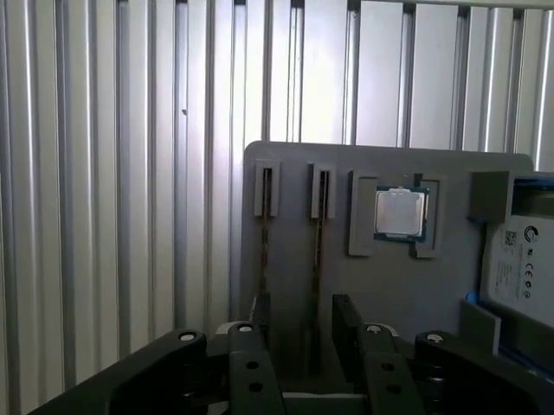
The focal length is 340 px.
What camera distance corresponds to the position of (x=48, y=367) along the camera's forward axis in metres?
0.250

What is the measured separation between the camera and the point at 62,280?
0.805 feet

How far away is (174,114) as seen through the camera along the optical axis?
0.780 feet

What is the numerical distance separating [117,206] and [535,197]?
0.268 meters

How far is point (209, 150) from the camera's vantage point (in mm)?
240

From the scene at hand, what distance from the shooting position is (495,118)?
244mm

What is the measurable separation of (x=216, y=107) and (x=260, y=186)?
0.228ft

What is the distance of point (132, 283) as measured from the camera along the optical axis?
24.6cm

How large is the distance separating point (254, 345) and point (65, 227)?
0.203 metres

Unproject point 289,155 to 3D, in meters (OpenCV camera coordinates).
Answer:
(0.008, -0.038, 0.232)

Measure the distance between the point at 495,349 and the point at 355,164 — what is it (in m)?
0.147

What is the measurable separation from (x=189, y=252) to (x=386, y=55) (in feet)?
0.646

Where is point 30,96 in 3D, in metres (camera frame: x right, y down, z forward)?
(-0.171, -0.080, 0.234)

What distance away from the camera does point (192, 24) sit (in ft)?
0.765

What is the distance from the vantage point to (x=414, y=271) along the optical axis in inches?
9.56

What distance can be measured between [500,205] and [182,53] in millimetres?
231

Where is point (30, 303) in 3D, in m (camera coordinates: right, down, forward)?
(-0.179, 0.066, 0.245)

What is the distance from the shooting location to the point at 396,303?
24.4 cm
